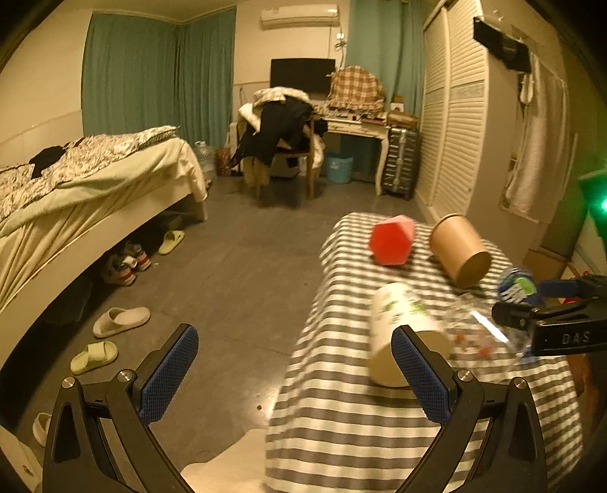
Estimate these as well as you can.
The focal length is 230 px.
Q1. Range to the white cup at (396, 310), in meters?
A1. 0.177 m

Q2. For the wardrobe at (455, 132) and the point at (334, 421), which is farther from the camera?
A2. the wardrobe at (455, 132)

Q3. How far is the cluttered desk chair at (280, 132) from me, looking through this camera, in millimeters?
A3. 1371 mm

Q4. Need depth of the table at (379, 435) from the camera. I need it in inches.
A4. 5.3 in

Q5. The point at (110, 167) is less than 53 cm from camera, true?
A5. no

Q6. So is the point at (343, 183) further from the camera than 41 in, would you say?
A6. yes

